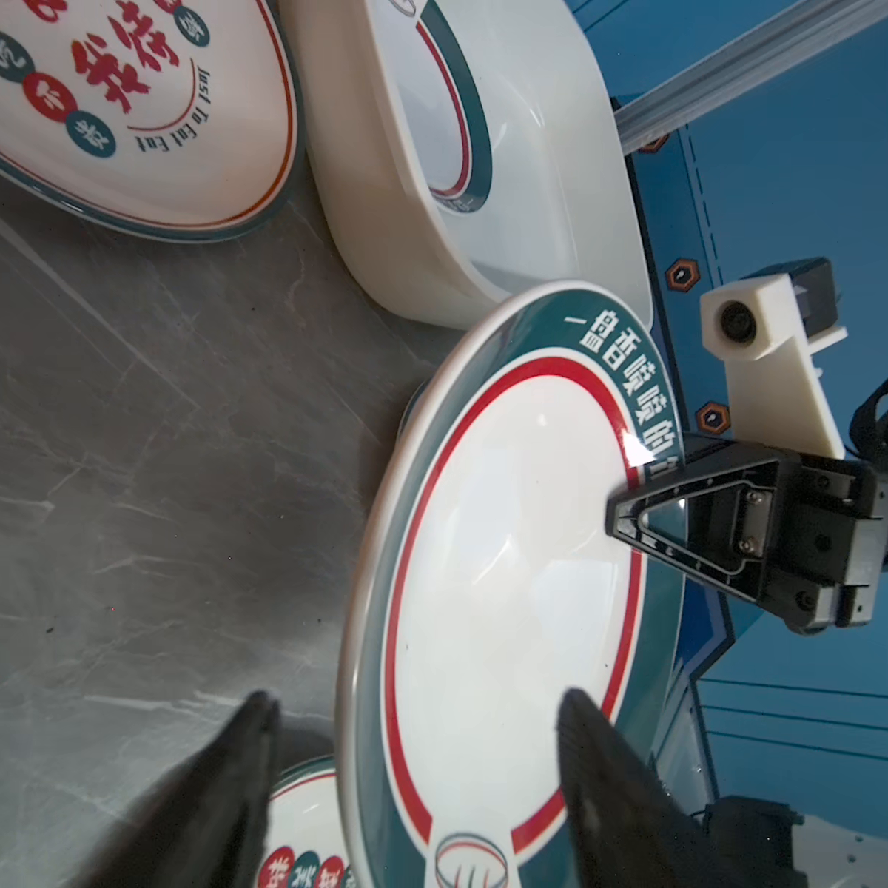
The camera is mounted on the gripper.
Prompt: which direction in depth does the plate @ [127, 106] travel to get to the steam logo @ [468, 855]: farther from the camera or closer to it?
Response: closer

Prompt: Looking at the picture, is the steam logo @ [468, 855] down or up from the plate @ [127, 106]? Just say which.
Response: down

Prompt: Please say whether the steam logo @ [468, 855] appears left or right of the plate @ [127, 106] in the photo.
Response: right

